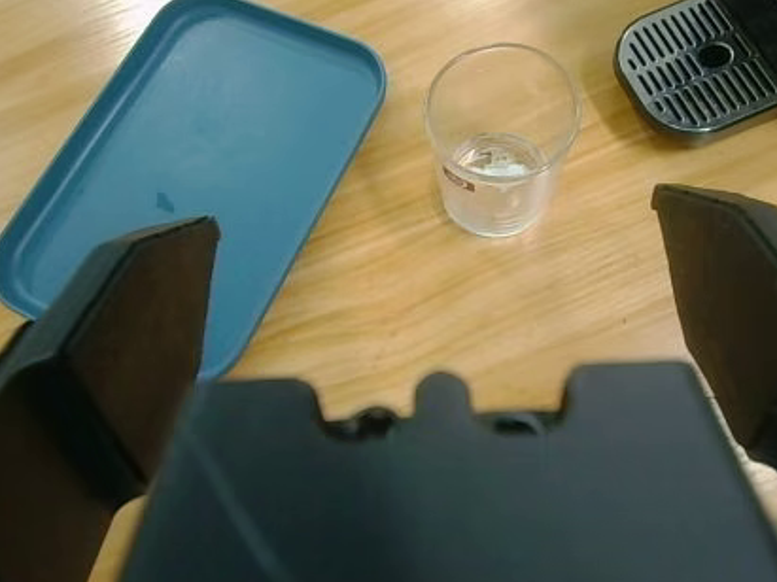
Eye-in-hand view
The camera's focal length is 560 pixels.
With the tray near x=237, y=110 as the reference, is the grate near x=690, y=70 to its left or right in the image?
Right

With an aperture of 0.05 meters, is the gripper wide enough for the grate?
Nope

